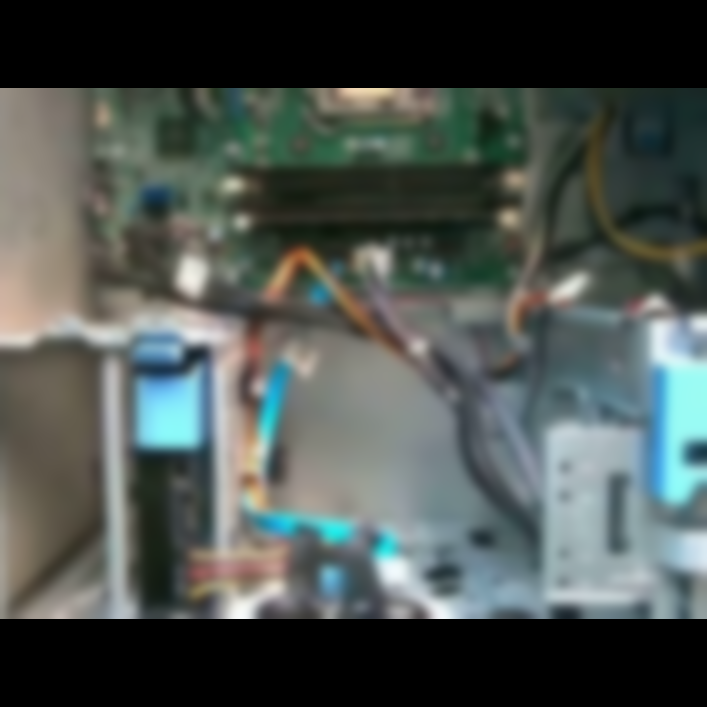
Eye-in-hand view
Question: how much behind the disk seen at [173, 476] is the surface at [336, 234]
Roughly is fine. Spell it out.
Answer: Twelve centimetres

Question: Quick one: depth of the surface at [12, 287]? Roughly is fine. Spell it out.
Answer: Twenty-seven centimetres

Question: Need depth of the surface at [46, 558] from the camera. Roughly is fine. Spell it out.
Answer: Twenty-nine centimetres

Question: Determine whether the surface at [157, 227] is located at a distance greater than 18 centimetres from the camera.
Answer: Yes

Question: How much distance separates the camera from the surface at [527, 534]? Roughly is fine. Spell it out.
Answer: Twenty-seven centimetres

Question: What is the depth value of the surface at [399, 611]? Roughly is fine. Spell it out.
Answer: Twelve centimetres

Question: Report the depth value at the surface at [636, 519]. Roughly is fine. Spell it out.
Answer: Twenty-three centimetres

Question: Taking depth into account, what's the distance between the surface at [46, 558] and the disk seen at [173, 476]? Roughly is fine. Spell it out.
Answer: Eleven centimetres

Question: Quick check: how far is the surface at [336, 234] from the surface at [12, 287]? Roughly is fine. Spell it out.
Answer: Seventeen centimetres

